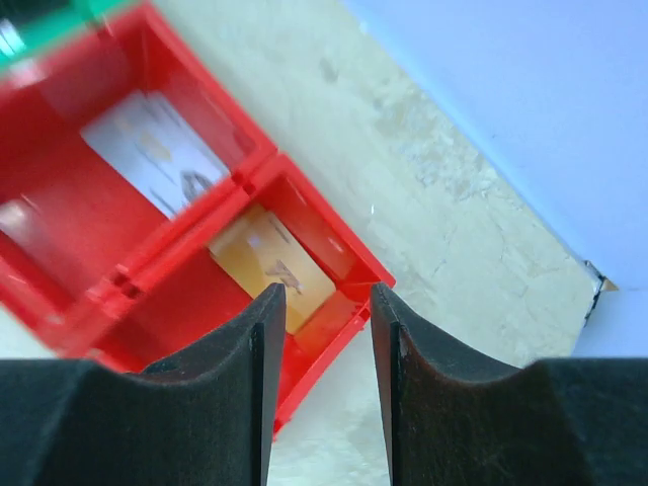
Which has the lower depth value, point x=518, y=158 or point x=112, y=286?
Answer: point x=112, y=286
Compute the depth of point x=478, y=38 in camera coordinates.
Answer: 35.1 cm
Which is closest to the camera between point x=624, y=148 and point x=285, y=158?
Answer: point x=285, y=158
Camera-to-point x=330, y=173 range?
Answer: 35.3 cm
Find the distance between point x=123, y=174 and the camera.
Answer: 28.5 cm
